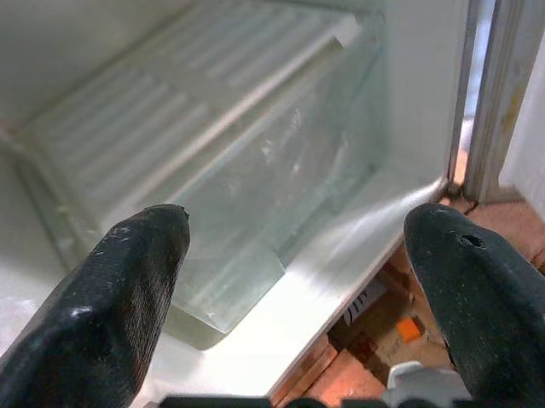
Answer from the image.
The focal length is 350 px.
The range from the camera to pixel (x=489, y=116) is 364mm.
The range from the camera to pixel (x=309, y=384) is 512mm.
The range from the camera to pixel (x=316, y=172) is 402mm.
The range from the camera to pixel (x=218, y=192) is 305mm.
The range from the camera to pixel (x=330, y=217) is 465mm.
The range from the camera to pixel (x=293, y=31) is 296mm.
